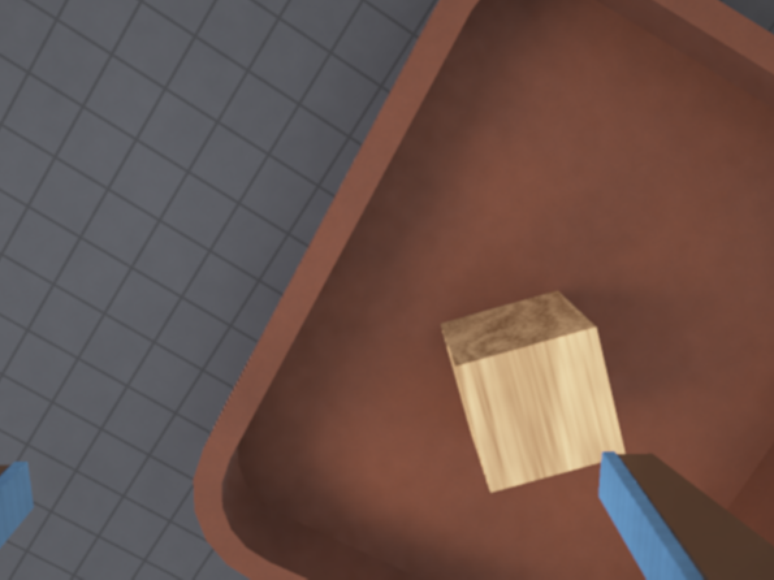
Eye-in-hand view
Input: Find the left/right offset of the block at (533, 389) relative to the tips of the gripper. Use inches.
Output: Best guess: 1.8 in right.
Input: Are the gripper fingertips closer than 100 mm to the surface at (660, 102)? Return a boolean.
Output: false
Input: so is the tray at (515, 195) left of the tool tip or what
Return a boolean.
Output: false
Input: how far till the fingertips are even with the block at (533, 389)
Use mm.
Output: 25 mm.
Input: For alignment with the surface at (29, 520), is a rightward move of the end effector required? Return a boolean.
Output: false
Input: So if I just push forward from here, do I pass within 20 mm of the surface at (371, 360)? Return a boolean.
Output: true
